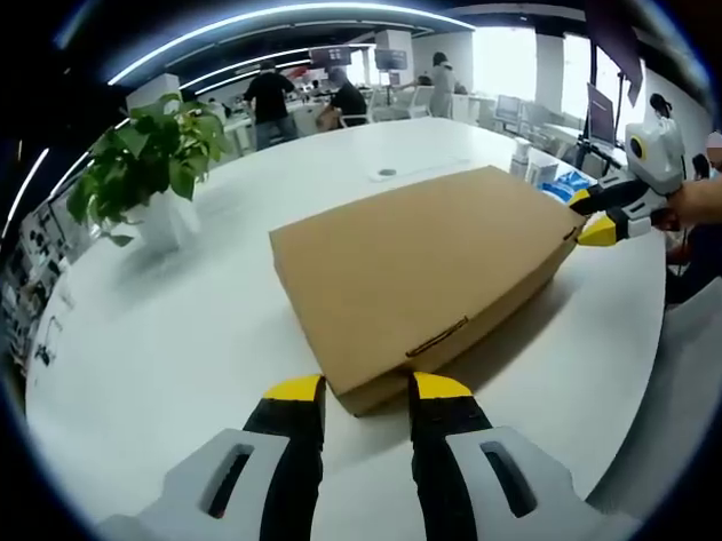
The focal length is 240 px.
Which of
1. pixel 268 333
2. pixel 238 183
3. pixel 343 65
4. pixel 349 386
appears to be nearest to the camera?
pixel 349 386

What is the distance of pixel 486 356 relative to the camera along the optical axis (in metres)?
0.19

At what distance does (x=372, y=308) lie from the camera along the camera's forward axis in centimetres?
13.3

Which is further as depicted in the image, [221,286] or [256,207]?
[256,207]

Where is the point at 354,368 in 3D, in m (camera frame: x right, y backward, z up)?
(-0.003, -0.109, -0.047)

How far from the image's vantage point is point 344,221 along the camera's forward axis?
0.643ft

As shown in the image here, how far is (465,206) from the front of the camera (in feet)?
0.65

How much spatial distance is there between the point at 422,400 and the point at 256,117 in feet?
9.24

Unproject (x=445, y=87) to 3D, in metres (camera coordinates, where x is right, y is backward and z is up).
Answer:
(1.134, -2.453, 2.501)

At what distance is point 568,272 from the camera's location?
24.1 cm

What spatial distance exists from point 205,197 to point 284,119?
221.8 cm

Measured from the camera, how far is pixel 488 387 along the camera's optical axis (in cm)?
16.9

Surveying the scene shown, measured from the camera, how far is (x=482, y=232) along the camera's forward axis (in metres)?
0.17

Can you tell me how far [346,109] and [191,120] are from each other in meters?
2.44

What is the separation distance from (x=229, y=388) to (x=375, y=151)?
0.64m

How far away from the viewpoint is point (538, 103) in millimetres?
2753

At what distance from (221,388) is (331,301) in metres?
0.16

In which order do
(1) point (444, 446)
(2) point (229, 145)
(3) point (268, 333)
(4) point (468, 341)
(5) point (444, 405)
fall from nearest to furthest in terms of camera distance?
(1) point (444, 446) < (5) point (444, 405) < (4) point (468, 341) < (3) point (268, 333) < (2) point (229, 145)

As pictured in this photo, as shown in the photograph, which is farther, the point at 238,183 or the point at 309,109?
the point at 309,109

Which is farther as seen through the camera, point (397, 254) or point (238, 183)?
point (238, 183)

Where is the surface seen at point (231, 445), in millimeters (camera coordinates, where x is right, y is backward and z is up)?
(-38, -48, -50)

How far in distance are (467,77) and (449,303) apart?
5818mm

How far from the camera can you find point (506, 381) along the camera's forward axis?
168mm
